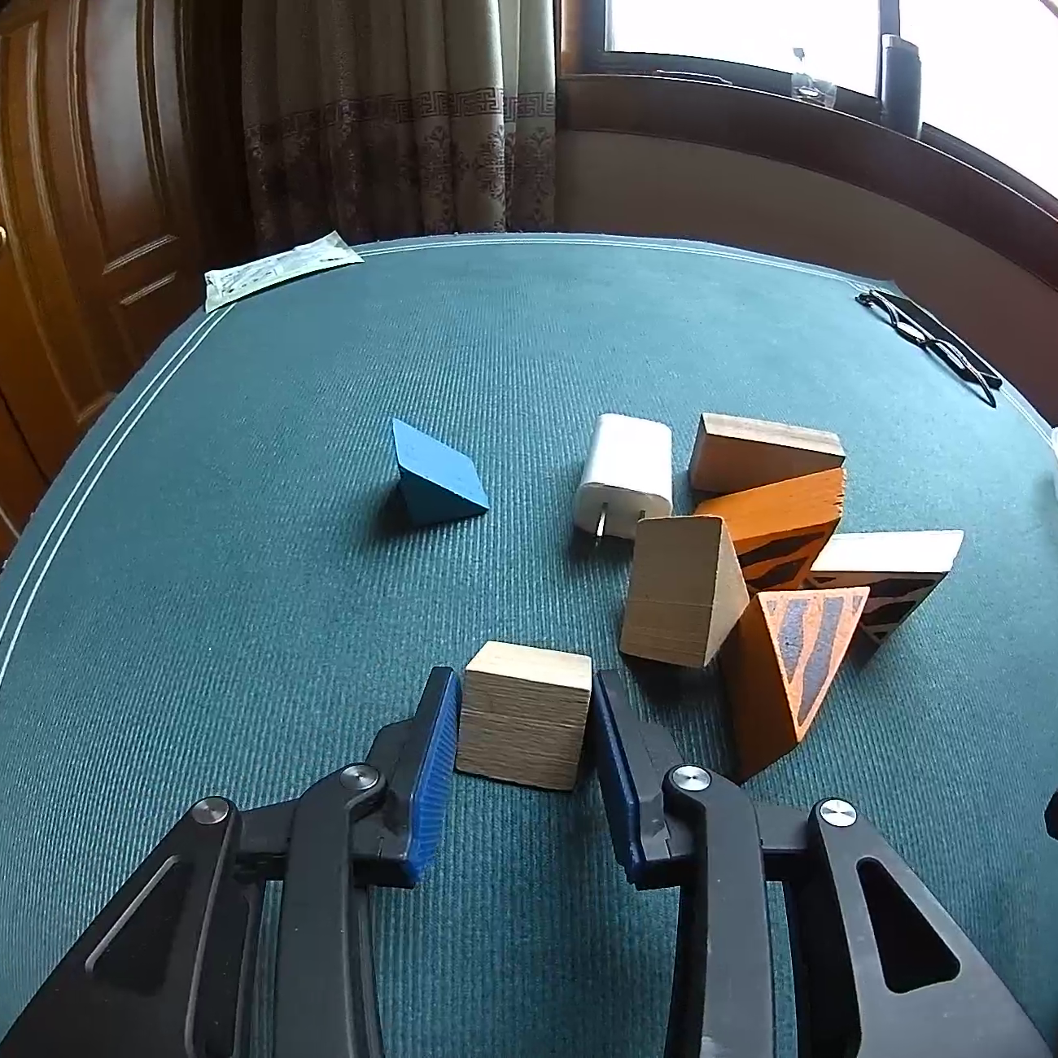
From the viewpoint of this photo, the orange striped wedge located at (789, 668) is 101 mm away.
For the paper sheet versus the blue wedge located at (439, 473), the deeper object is the paper sheet.
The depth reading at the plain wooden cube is 112 mm.
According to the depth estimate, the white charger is 153 mm from the camera.
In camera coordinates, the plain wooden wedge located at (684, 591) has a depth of 124 mm.
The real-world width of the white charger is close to 29 mm.
